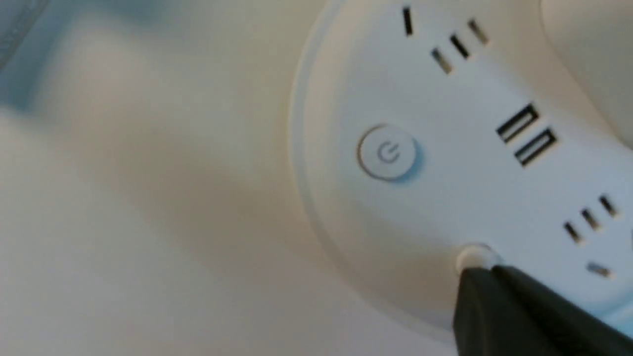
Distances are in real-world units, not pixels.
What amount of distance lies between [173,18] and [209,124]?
3.8cm

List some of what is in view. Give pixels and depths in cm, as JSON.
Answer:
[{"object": "small round button", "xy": [474, 256], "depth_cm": 13.6}, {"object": "power-symbol button", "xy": [388, 152], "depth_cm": 13.4}]

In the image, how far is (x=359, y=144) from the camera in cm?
13.5

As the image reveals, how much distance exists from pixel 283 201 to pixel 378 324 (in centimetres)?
5.6

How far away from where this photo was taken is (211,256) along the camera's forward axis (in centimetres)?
15.9

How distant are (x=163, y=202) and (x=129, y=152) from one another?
21 mm

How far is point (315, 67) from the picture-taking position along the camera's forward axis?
13.8 centimetres

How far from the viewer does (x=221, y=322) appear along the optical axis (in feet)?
0.525

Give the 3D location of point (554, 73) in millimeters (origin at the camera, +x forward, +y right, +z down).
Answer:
(132, 67, -33)

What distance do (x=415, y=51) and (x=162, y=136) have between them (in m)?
0.089

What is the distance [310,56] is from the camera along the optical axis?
14.0cm

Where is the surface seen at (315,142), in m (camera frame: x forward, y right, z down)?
(0.139, -0.003, -0.014)

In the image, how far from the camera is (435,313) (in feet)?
0.474

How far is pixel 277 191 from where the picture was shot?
6.25 inches

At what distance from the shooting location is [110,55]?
154 mm

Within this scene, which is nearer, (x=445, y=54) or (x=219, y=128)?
(x=445, y=54)

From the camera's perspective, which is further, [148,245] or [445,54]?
[148,245]

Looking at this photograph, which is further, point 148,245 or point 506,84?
point 148,245
